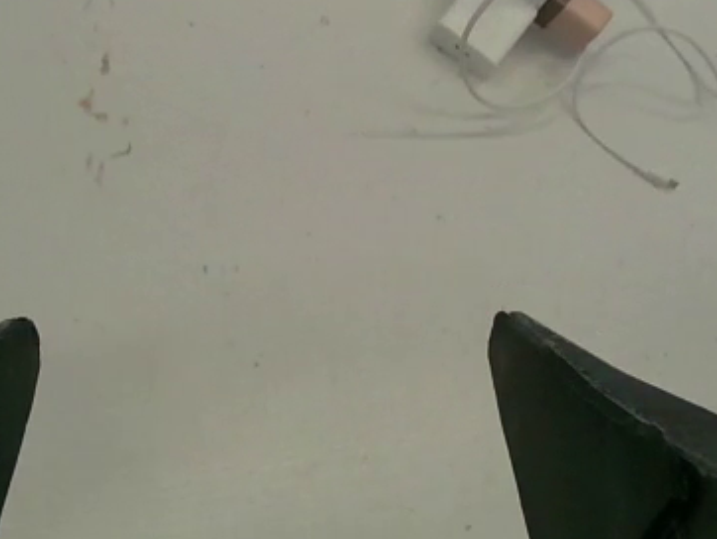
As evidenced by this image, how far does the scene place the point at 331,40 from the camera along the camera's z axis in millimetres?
542

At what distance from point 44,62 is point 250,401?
24.9 cm

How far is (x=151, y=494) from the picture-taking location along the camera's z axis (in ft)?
1.290

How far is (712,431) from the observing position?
9.4 centimetres

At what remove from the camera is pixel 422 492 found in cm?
43.6

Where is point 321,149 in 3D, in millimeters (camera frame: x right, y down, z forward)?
(-25, -79, 503)

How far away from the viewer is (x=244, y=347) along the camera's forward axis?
0.437 metres

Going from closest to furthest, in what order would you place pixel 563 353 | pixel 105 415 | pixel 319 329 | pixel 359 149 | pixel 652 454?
1. pixel 652 454
2. pixel 563 353
3. pixel 105 415
4. pixel 319 329
5. pixel 359 149

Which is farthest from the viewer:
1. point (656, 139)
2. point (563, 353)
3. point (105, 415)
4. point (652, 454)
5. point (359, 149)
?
point (656, 139)

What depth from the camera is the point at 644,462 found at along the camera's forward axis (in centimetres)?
8.9

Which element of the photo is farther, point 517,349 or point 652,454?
point 517,349

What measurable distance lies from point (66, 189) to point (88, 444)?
14.8 centimetres

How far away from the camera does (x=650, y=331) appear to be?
20.63 inches

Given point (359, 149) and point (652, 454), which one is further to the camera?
point (359, 149)

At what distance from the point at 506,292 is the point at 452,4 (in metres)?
0.210

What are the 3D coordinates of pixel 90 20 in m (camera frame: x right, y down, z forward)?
(-0.178, -0.165, 0.489)

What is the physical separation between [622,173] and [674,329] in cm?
11.9

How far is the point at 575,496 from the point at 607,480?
12 millimetres

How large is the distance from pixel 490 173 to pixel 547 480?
43.0 centimetres

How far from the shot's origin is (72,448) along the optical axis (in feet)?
1.278

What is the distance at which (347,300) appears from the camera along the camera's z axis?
18.39 inches

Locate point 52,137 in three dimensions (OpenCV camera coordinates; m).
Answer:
(-0.185, -0.079, 0.450)

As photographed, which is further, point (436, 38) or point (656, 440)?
point (436, 38)
